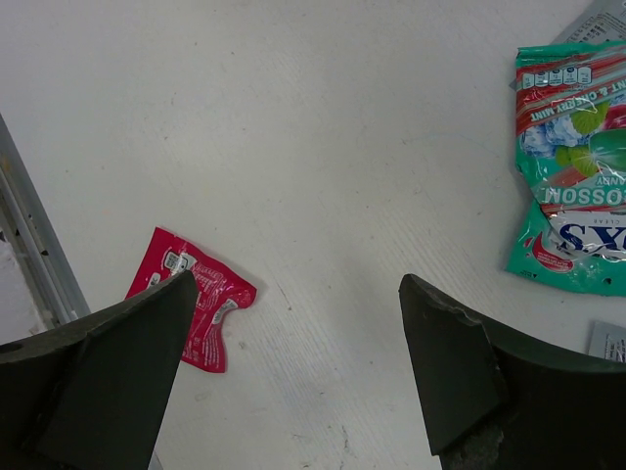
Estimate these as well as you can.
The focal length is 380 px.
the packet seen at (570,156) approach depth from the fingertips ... 12.0 cm
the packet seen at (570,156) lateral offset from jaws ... 17.5 cm to the right
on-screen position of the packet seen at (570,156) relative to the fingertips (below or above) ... above
